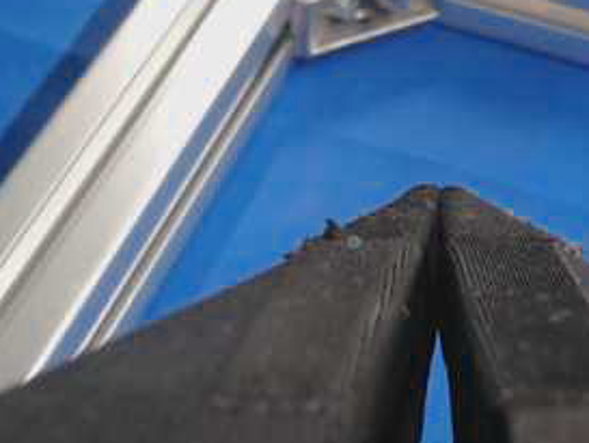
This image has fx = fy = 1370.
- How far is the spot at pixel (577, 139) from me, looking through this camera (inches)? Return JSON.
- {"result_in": 12.7}
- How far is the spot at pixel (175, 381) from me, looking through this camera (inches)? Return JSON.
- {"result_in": 3.3}
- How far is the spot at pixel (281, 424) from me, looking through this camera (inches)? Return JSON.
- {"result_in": 3.0}
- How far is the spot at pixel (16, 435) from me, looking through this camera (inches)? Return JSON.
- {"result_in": 3.0}
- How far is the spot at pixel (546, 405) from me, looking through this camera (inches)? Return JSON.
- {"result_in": 3.1}
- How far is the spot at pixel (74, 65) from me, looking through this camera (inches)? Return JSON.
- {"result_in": 13.2}
